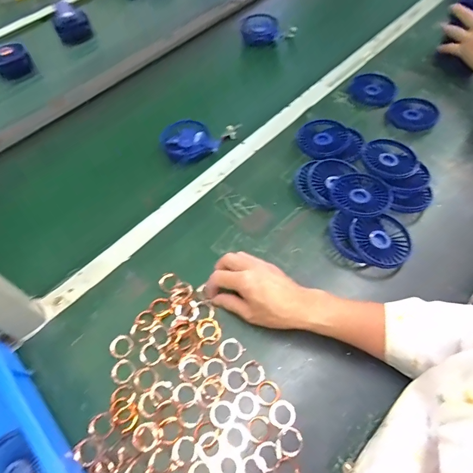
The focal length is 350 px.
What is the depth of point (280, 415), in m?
0.408
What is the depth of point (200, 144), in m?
0.645
